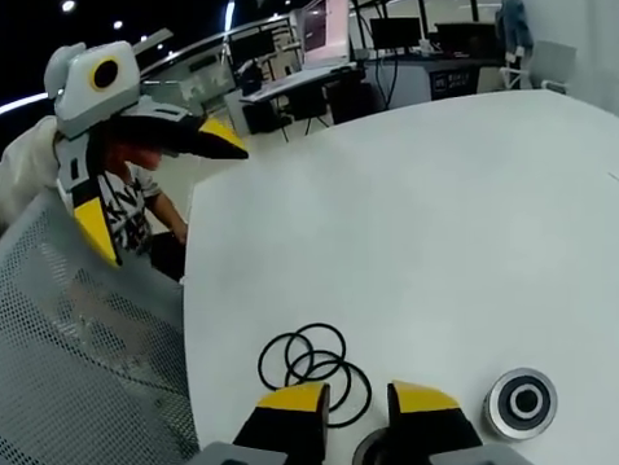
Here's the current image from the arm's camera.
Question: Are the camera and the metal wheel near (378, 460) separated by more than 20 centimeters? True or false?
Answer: False

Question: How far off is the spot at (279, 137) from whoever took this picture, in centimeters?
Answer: Looking through the camera, the spot at (279, 137) is about 327 centimeters away.

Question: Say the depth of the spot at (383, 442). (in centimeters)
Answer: Measured from the camera, the spot at (383, 442) is 10 centimeters away.

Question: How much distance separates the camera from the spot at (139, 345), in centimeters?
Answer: The range from the camera to the spot at (139, 345) is 19 centimeters.

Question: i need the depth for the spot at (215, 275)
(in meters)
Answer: In this image, the depth of the spot at (215, 275) is roughly 0.27 meters.

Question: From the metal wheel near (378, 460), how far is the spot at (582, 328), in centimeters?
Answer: The direct distance between the metal wheel near (378, 460) and the spot at (582, 328) works out to 16 centimeters.

